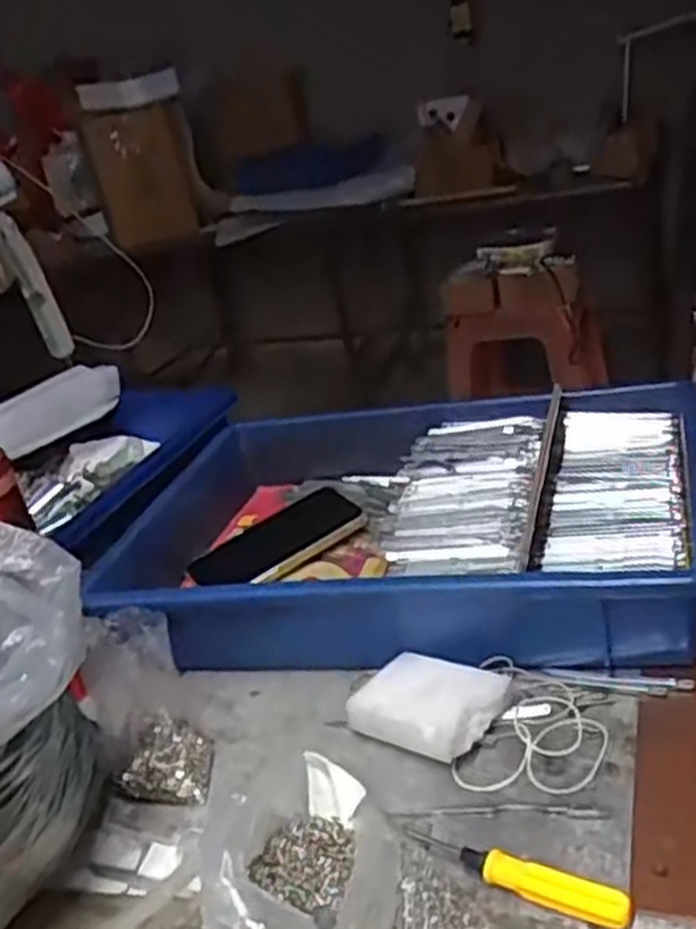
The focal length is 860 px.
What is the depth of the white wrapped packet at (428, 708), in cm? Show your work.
Opposite edges: (354, 692), (490, 726)
True size ≈ 8.5 cm
Size in the image = √((490 - 354)² + (726 - 692)²) = 140 px
Depth = focal length · true size / size in the image = 860 · 8.5 / 140 = 52.2 cm
